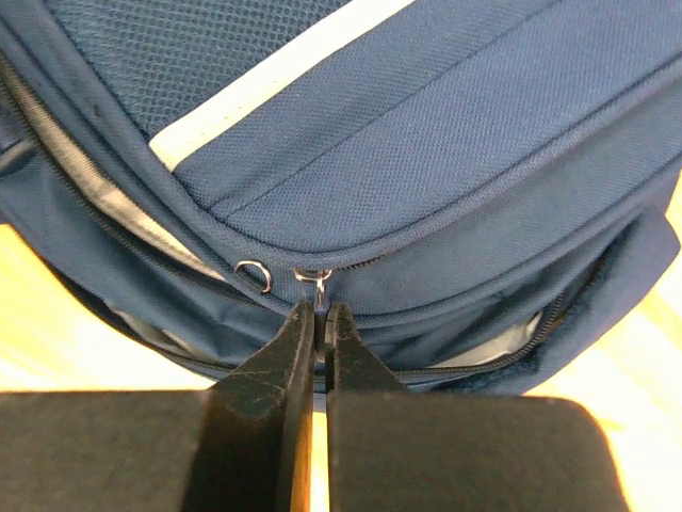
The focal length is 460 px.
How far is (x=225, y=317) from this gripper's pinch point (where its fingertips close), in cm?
6.3

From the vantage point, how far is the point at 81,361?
220 millimetres

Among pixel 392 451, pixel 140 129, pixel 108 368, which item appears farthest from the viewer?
pixel 108 368

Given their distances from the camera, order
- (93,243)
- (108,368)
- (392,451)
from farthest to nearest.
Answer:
1. (108,368)
2. (93,243)
3. (392,451)

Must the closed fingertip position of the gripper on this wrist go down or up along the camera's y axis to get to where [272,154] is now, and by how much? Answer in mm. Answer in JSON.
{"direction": "up", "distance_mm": 47}

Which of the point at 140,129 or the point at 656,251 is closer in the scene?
the point at 140,129

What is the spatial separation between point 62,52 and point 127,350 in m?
0.143

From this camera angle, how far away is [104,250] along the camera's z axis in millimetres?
191

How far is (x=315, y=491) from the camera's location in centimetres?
6.1

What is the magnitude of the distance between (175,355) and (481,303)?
0.456 feet

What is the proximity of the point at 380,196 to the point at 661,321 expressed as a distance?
195 millimetres

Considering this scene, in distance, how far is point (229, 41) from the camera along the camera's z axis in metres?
0.124

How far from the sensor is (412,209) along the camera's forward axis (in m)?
0.132

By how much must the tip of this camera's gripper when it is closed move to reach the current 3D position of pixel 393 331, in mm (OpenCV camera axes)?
(27, 12, 41)

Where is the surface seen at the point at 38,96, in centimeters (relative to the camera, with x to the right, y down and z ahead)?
(-9.2, -4.8, 13.8)

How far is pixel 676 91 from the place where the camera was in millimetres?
145

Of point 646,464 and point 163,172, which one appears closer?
point 163,172

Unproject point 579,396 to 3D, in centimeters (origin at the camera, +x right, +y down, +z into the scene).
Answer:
(12.2, 7.2, 23.2)

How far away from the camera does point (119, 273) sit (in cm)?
19.1

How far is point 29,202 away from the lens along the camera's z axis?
198 mm

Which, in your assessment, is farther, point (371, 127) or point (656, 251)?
point (656, 251)

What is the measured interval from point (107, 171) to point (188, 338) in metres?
0.084

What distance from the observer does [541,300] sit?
0.666 feet

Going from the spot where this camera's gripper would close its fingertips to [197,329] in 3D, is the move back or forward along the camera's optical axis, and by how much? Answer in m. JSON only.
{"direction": "forward", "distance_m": 0.048}

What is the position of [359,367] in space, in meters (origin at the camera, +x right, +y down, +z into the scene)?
(0.004, 0.022, 0.090)

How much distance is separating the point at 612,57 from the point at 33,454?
0.156 metres
